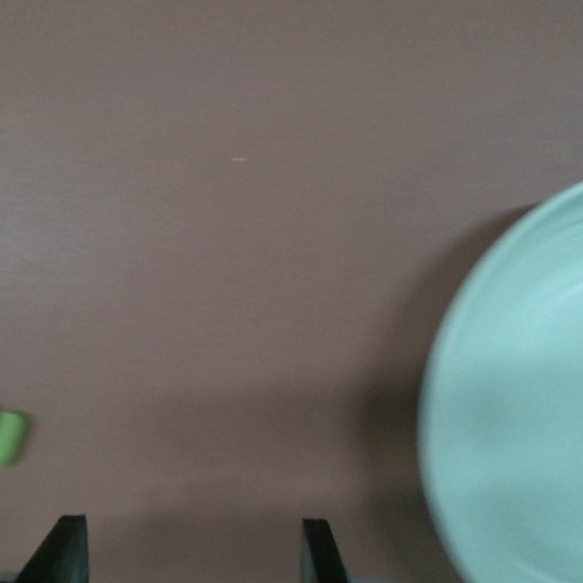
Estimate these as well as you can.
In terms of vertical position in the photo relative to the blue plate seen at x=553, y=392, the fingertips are further down.
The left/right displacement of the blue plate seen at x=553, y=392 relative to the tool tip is 14.4cm right.
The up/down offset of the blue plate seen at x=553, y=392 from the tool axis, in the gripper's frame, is 3.2cm up.
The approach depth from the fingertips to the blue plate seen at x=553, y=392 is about 6.6cm.
